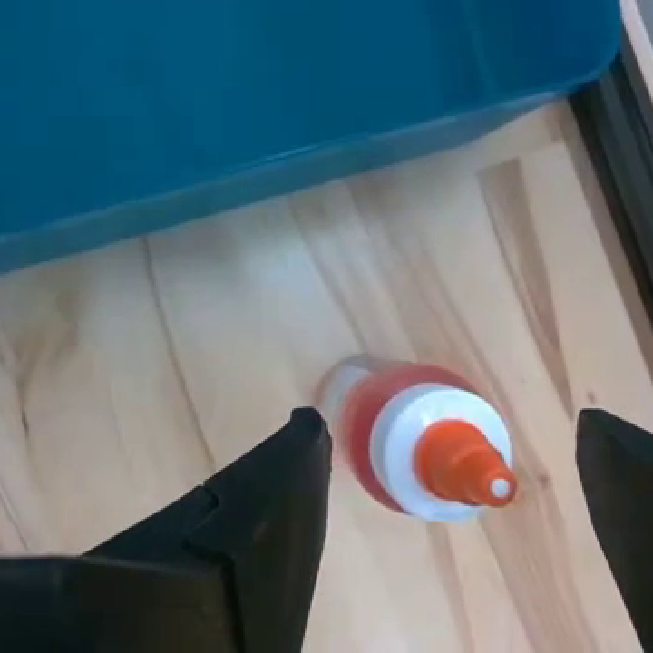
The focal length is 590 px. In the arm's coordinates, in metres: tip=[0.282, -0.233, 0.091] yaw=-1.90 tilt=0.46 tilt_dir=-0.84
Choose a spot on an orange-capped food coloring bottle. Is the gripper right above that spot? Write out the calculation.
Orange-capped food coloring bottle: pixel (425, 452)
Spot straight below the gripper: (455, 428)
Offset right in the image ≈ -0.005 m
Offset up in the image ≈ -0.005 m
Image right, in the arm's axes = (cos(yaw), sin(yaw)) = (cos(-1.90), sin(-1.90)) = (-0.323, -0.946)
Image up, in the arm's axes = (-sin(yaw), cos(yaw)) = (0.946, -0.323)
Move = offset right × image right + offset up × image up = -0.005 × (-0.323, -0.946) + (-0.005) × (0.946, -0.323) = (-0.003, 0.006) m
New position = tip + move = (0.282, -0.233) + (-0.003, 0.006) = (0.279, -0.227) m
Distance to move = √((-0.003)² + 0.006²) = 0.007 m
Lined up (within 0.02 m)? 0.007 < 0.02, so yes
